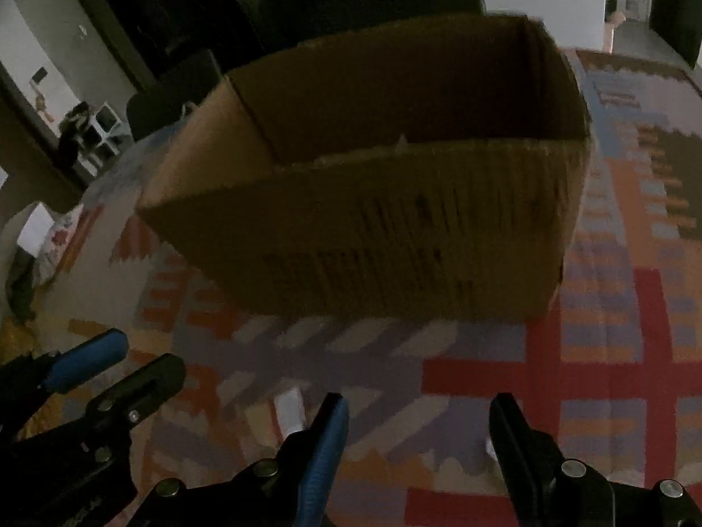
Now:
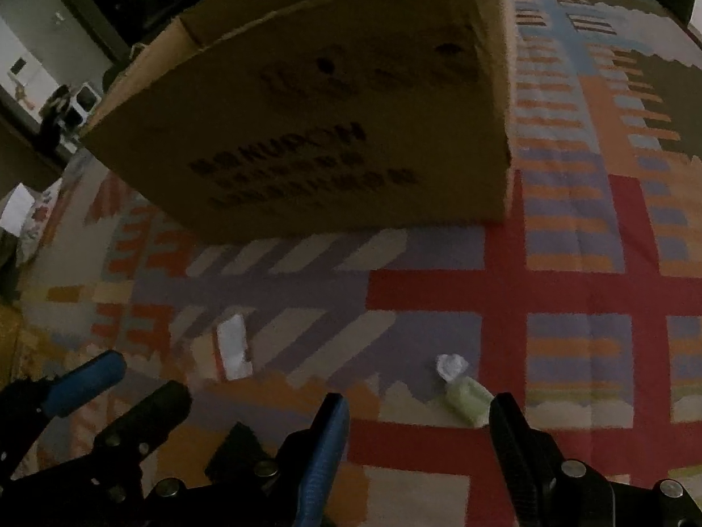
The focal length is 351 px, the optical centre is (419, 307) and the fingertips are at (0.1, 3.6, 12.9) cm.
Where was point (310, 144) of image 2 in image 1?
[388, 257]
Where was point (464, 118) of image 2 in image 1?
[531, 252]
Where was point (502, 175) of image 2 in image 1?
[552, 289]
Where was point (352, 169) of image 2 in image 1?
[420, 277]
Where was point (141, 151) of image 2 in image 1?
[208, 236]
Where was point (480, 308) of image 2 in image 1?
[521, 395]
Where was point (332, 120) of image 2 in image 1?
[414, 243]
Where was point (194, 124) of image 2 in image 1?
[274, 226]
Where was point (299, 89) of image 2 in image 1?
[390, 217]
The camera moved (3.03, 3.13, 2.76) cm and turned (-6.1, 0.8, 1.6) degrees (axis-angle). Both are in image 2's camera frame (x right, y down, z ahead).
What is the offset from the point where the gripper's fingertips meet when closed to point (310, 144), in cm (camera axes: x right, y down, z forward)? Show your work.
Same point in image 1: (388, 257)
Lens distortion: too large to triangulate
Estimated depth ≈ 14.1 cm
Right of the camera ≈ -4.9 cm
Down from the camera ≈ -7.4 cm
From the fingertips = (right, down, depth) - fingertips = (-4.9, -7.4, 14.1) - (0.1, 3.6, 12.9) = (-5.0, -11.0, 1.2) cm
If I closed now, would that point be between the fingertips? no
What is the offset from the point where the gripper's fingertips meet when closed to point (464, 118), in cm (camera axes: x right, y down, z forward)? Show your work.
Same point in image 1: (531, 252)
Lens distortion: too large to triangulate
Estimated depth ≈ 12.3 cm
Right of the camera ≈ 1.8 cm
Down from the camera ≈ -7.4 cm
From the fingertips = (right, down, depth) - fingertips = (1.8, -7.4, 12.3) - (0.1, 3.6, 12.9) = (1.7, -11.0, -0.6) cm
If I closed now, would that point be between the fingertips? no
